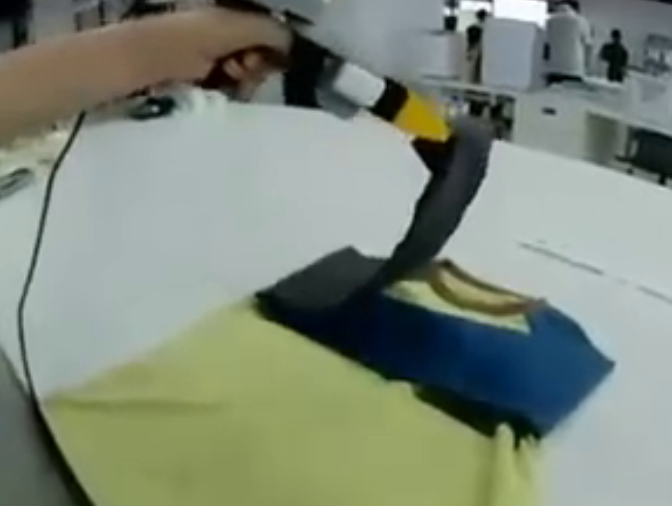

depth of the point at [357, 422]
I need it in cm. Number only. 35.0
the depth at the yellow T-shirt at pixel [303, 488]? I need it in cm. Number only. 29.5
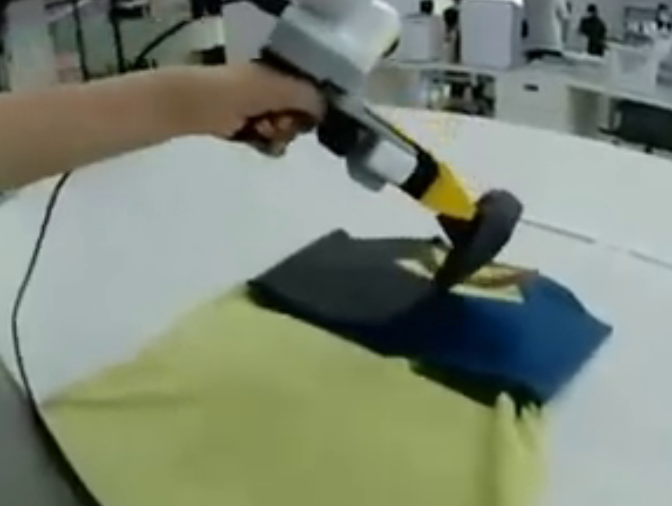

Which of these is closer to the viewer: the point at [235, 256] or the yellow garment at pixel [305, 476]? yellow garment at pixel [305, 476]
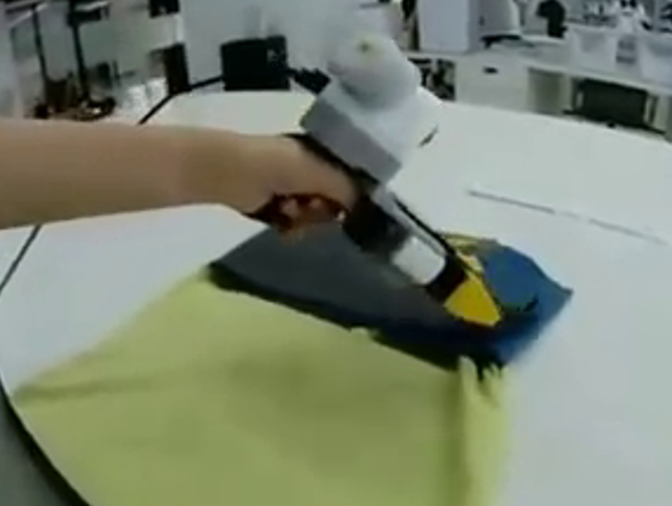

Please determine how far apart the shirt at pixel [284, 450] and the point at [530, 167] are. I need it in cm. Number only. 63.7
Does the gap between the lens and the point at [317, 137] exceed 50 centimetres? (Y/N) N.
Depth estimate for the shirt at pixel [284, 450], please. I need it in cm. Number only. 29.5
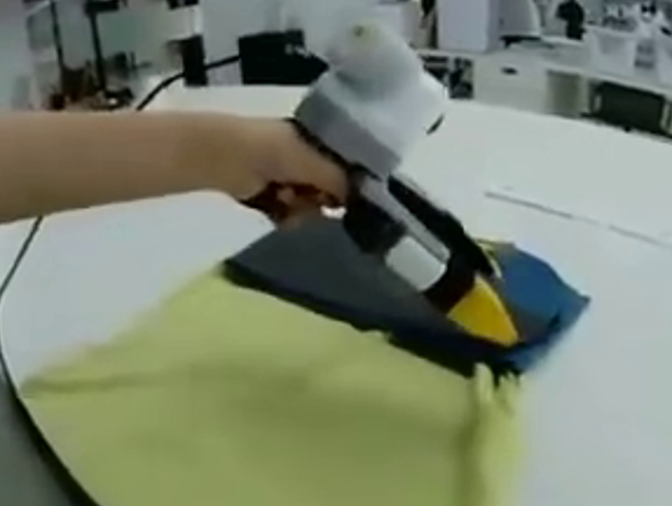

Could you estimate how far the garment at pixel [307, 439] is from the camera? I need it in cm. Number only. 30.2
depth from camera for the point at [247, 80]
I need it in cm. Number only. 294.1
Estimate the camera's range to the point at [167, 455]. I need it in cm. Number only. 29.3
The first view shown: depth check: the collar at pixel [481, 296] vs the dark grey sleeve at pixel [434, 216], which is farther collar
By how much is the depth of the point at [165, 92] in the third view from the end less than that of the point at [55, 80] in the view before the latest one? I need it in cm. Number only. 526.6
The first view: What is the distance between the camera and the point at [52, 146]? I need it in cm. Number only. 123.8
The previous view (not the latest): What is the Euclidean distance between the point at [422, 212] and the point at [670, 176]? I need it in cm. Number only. 50.9
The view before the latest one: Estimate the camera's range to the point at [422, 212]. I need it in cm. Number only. 61.6
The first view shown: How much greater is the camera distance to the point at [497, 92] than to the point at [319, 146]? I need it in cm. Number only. 134.0
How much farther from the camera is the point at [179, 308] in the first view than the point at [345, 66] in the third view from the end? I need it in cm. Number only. 22.3
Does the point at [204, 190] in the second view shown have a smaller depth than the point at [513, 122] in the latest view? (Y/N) Y.
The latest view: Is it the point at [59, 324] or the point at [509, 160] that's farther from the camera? point at [509, 160]
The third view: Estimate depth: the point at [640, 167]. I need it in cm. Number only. 77.4
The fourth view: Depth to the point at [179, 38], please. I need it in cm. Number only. 358.0
